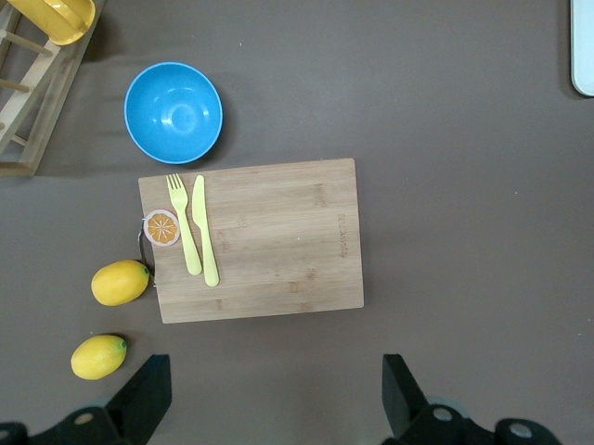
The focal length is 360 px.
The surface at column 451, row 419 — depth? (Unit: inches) 4.0 in
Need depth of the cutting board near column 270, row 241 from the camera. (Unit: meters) 0.562 m
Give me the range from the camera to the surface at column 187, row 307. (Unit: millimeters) 581 mm
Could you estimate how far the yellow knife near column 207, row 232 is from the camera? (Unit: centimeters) 55.8 cm
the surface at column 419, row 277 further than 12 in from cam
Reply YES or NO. YES
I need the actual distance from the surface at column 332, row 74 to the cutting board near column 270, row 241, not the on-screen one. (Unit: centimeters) 26.8 cm
